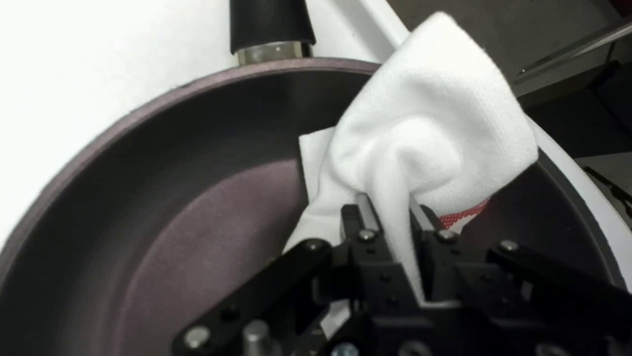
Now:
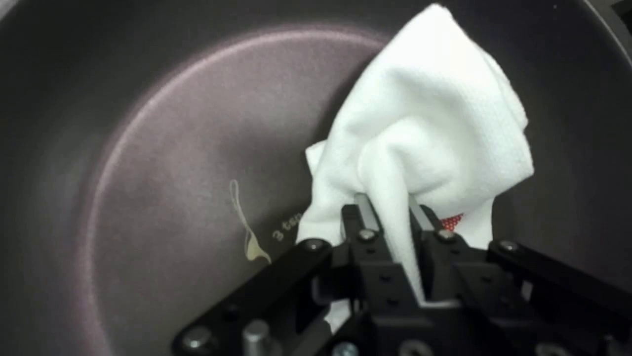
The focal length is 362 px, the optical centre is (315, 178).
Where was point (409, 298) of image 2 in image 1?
on the gripper
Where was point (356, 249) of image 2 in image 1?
on the gripper
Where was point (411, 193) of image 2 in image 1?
moved
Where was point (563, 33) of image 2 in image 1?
hidden
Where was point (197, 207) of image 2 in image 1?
hidden
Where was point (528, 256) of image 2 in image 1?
on the gripper
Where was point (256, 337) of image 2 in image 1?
on the gripper
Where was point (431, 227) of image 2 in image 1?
on the gripper
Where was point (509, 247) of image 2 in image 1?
on the gripper
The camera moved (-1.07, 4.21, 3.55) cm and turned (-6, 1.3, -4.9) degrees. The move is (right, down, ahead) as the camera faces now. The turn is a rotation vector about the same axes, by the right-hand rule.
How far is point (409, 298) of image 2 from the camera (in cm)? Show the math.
Same point in image 1: it moves with the camera, so can't triangulate
Estimated depth ≈ 9.1 cm
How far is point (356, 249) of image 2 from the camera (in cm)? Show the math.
Same point in image 1: it moves with the camera, so can't triangulate
Estimated depth ≈ 11.9 cm
